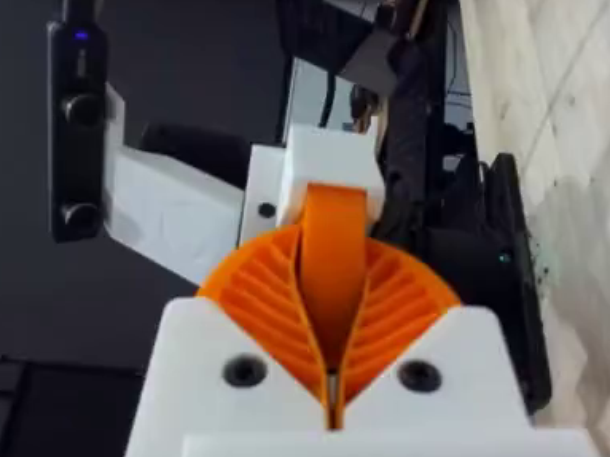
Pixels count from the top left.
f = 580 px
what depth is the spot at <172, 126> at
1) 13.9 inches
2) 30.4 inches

1) 13.9 inches

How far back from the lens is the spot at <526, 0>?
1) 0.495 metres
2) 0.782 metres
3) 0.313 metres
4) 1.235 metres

1) 0.495 metres

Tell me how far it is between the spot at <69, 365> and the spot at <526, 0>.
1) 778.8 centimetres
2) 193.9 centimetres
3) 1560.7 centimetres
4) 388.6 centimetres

2) 193.9 centimetres

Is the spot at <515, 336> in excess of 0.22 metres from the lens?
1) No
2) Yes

2) Yes

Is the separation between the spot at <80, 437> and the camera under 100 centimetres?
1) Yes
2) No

2) No

